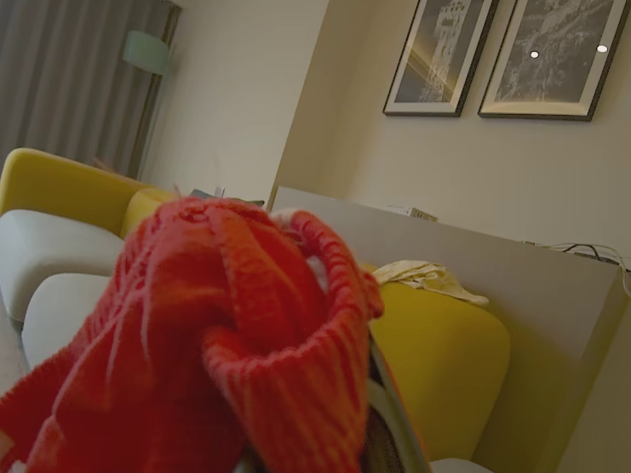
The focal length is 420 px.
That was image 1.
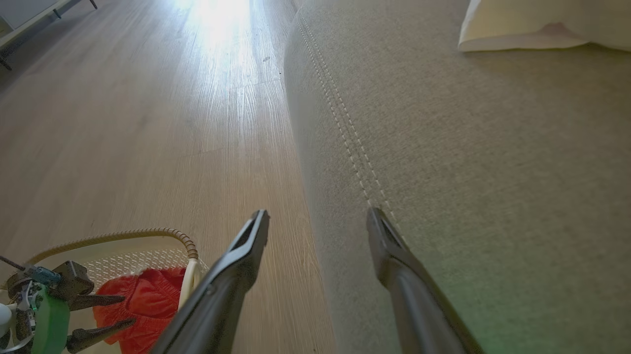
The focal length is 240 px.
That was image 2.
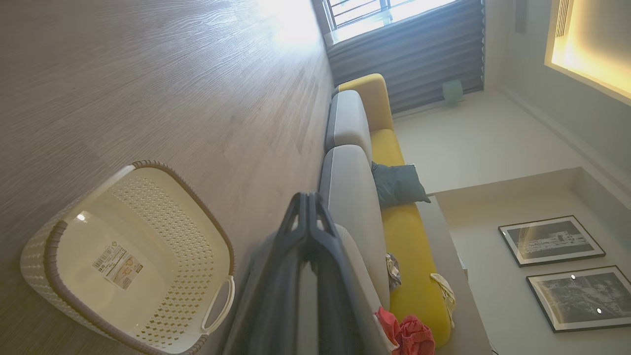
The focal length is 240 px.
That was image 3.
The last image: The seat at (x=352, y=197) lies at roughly 141 centimeters from the camera.
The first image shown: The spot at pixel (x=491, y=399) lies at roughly 98 centimeters from the camera.
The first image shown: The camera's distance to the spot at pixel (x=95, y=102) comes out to 297 centimeters.
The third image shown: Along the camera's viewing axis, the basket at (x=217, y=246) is 51 centimeters out.
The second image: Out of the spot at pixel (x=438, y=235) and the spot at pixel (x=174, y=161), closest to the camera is the spot at pixel (x=438, y=235).
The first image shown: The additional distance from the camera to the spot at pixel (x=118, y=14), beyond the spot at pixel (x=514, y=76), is 141 centimeters.
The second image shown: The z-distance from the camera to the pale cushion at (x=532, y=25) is 12 centimeters.
